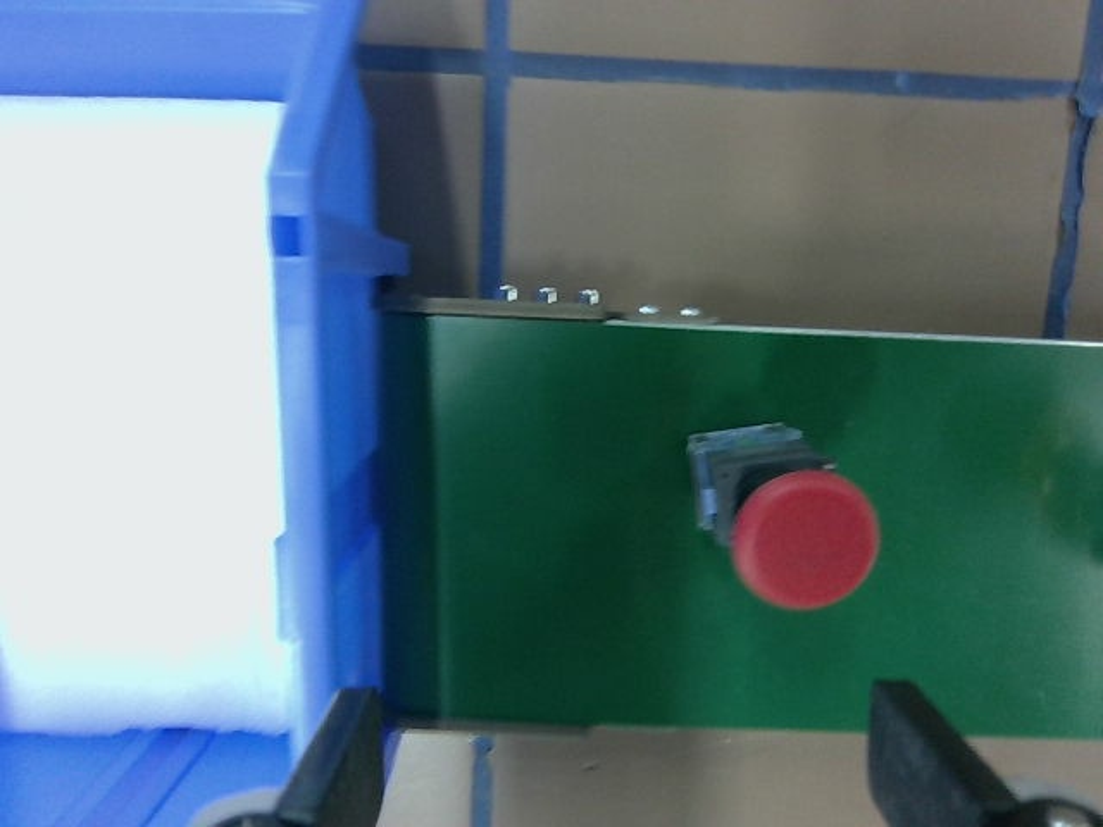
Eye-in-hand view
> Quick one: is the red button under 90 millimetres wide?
Yes
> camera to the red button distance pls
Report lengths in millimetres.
226 millimetres
